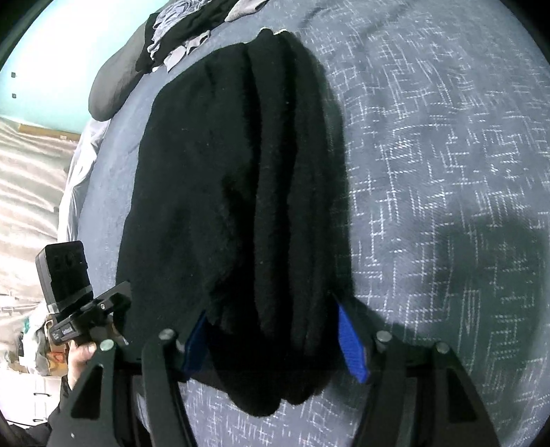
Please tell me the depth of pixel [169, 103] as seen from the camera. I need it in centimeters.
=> 17.9
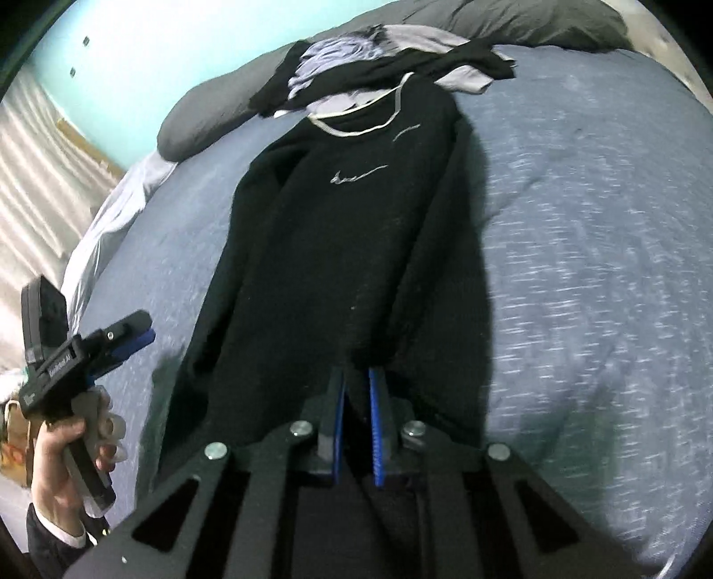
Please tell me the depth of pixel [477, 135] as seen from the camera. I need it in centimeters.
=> 24.8
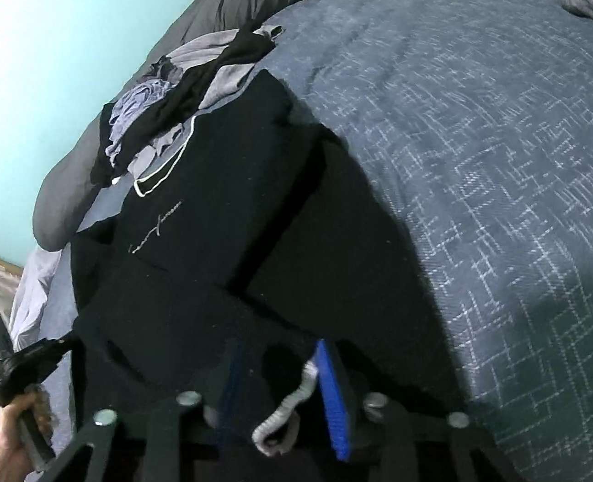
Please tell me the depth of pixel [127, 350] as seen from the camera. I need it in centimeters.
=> 20.6
